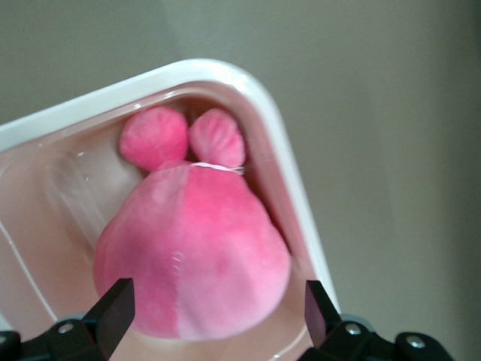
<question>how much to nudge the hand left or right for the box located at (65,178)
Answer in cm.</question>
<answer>17.2 cm to the left</answer>
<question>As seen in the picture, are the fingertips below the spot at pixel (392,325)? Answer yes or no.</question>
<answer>No</answer>
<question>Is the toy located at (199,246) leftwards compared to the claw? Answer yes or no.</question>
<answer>Yes</answer>
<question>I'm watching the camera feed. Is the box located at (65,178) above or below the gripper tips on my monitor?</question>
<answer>Above</answer>
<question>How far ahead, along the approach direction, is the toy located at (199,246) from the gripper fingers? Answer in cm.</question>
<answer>About 4.3 cm</answer>
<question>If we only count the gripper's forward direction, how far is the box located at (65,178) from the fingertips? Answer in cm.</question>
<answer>About 14.5 cm</answer>
